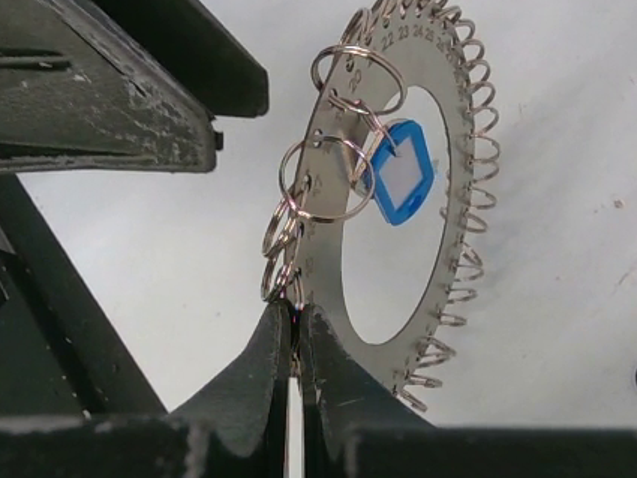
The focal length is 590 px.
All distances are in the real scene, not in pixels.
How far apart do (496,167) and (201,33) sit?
19.6cm

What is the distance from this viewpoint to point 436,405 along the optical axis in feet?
0.93

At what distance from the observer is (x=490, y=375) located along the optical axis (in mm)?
281

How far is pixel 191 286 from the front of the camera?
346 millimetres

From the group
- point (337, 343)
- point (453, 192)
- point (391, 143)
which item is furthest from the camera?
point (453, 192)

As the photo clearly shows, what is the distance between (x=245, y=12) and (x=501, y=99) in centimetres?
18.2

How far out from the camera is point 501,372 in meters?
0.28

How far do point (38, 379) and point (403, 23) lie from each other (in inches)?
12.20

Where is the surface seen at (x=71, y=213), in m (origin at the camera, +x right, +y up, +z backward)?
(-0.167, 0.017, -0.391)

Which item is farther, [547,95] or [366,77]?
[547,95]

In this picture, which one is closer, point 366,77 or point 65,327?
point 366,77

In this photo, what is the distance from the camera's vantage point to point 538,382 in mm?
273

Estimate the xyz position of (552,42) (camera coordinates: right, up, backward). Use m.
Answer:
(0.126, 0.106, -0.320)

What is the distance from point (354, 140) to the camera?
0.504ft

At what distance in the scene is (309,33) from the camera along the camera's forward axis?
372 mm

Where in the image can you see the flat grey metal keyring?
[418,56]

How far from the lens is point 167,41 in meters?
0.16
